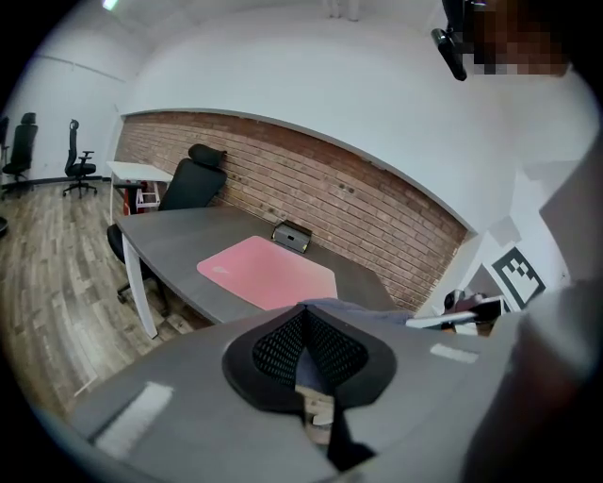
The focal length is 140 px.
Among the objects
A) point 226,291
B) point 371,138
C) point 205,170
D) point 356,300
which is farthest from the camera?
point 205,170

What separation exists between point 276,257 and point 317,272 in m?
0.19

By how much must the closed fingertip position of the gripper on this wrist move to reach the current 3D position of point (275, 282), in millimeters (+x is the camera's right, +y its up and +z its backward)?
(-99, -88, -331)

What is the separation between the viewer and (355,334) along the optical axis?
6.4 centimetres

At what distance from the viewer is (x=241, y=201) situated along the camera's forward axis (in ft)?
3.38

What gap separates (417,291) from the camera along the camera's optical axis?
0.98 meters

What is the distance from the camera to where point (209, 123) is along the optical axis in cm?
92.0

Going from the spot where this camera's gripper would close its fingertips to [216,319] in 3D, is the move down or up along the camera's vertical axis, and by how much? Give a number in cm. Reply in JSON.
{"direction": "down", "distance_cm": 11.6}

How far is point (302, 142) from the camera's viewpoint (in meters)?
0.87

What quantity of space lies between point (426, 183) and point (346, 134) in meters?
0.57

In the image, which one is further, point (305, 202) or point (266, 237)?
point (305, 202)

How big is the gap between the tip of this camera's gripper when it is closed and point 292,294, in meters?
0.34

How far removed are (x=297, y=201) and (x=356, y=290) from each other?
677 mm

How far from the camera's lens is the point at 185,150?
1.01m

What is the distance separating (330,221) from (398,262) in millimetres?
613

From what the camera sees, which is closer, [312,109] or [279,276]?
[279,276]

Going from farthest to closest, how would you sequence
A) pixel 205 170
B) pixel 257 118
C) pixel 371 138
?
pixel 205 170
pixel 257 118
pixel 371 138

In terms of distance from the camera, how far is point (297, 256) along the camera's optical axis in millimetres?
695

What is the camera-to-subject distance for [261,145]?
916 millimetres

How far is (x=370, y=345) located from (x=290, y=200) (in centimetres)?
98.3

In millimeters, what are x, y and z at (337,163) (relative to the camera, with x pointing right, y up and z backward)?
(226, 502, -873)

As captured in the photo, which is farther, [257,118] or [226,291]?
[257,118]

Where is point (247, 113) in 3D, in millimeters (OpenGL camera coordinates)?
(-394, 870, -759)

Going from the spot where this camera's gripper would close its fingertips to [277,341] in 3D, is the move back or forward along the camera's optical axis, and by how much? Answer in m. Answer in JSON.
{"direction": "back", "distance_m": 0.039}

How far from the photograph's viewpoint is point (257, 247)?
602 mm

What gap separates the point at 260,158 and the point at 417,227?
1264 mm

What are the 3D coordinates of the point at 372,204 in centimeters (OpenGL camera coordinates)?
(46.7, 23.4, -89.7)
